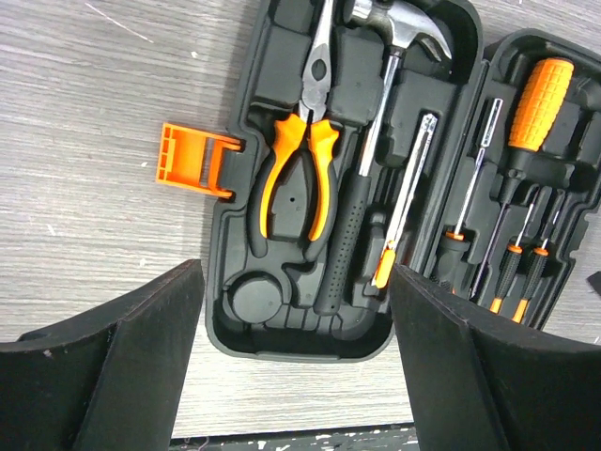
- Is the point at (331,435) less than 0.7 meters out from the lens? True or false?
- true
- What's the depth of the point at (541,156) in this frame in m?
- about 0.281 meters
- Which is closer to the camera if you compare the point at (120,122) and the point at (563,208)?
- the point at (120,122)
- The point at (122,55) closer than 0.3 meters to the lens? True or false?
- true
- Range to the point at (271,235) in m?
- about 0.232 meters
